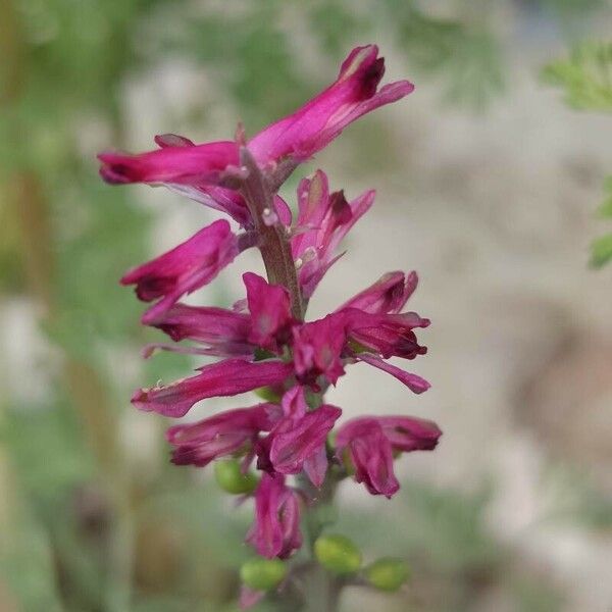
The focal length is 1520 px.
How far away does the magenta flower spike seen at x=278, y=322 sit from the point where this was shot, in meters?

0.066

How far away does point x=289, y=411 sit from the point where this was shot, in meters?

0.068

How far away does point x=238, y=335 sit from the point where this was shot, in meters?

0.071

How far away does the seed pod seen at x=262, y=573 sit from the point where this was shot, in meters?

0.079

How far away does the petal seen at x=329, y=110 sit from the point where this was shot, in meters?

0.068

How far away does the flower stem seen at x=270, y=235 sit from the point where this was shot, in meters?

0.068

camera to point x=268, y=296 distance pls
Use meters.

0.066

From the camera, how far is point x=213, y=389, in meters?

0.070

